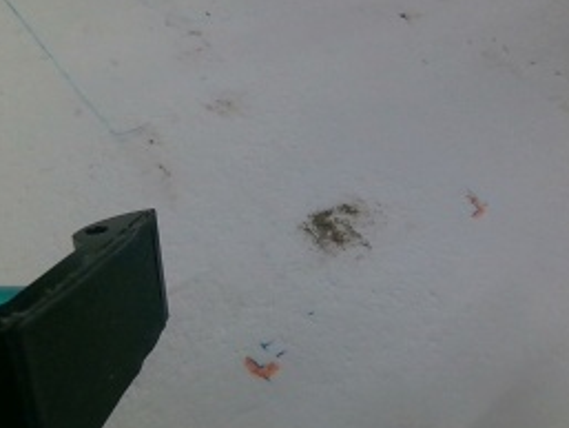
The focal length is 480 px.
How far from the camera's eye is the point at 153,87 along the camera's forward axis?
0.202 metres

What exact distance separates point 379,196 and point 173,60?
111 millimetres

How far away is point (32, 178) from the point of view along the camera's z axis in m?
0.167

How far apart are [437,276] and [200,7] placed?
0.592 ft

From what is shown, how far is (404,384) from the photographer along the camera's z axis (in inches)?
5.07

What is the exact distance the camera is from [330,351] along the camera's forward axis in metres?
0.134

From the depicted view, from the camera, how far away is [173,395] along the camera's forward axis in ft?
0.409

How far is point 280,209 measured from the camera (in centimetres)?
16.5

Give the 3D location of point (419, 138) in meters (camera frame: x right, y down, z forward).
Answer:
(0.057, -0.031, 0.194)

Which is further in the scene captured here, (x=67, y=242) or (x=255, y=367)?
(x=67, y=242)

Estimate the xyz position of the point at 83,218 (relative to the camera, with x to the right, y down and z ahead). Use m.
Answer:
(-0.062, 0.001, 0.158)

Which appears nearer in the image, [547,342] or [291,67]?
[547,342]

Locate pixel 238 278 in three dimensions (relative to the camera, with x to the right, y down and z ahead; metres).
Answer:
(-0.013, 0.019, 0.147)

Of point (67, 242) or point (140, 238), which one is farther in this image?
point (67, 242)

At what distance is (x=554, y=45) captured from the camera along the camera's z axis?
0.256m

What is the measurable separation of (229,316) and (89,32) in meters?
0.156

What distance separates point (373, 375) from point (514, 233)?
7.8 cm

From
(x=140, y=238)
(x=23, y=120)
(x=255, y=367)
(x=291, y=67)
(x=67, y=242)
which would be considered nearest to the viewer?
(x=140, y=238)

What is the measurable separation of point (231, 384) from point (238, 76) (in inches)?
5.27

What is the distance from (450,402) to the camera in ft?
0.413

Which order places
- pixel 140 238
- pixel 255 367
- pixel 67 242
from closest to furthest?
1. pixel 140 238
2. pixel 255 367
3. pixel 67 242

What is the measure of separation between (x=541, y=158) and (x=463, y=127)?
35 mm

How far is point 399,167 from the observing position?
18.2 centimetres
